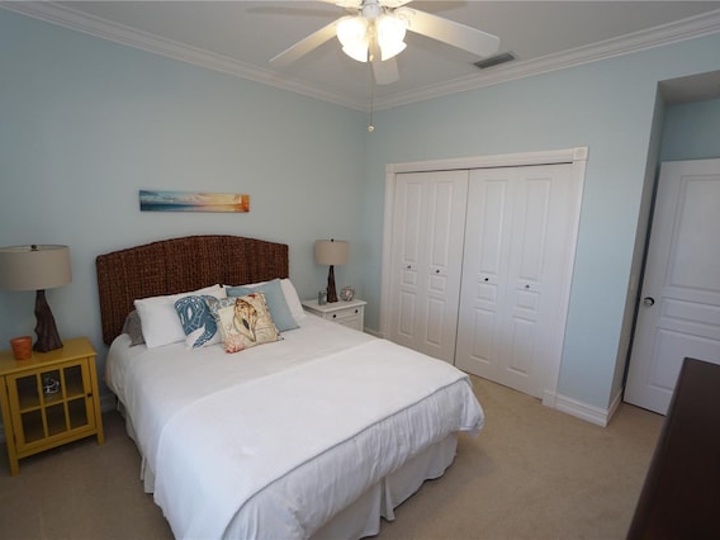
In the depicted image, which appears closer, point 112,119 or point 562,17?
point 562,17

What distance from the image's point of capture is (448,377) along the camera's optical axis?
2.07m

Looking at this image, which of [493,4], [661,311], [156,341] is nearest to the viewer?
[493,4]

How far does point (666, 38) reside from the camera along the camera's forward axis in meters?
2.23

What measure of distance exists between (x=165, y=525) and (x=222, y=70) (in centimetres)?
308

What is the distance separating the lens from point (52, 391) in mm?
2184

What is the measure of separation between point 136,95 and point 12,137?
0.77 meters

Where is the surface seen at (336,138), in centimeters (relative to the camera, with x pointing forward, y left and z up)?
(385, 24, 138)

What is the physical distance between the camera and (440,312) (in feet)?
12.1

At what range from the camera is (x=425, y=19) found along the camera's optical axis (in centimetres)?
150

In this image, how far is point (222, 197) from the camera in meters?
3.09

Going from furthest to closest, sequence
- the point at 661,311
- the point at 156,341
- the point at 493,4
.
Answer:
the point at 661,311
the point at 156,341
the point at 493,4

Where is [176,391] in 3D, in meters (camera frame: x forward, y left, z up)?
(1.81, 0.90, -0.60)

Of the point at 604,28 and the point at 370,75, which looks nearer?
the point at 604,28

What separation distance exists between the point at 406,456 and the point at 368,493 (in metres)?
0.25

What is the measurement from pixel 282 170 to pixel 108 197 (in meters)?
1.42

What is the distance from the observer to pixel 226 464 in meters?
1.33

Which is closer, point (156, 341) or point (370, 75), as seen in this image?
point (156, 341)

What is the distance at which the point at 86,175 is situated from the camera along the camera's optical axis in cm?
248

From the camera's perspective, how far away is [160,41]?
2.60 m

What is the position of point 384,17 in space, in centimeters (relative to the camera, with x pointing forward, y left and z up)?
(145, -10, 101)

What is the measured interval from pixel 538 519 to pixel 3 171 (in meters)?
3.59

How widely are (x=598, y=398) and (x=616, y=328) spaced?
0.56m
